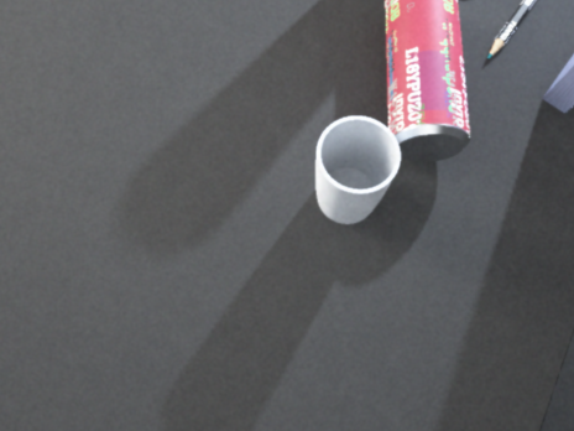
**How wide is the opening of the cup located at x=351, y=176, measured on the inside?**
0.04 m

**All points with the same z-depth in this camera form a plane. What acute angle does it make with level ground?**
16 deg

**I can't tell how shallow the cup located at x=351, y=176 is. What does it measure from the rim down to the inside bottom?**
0.07 m

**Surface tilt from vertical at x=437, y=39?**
85 deg

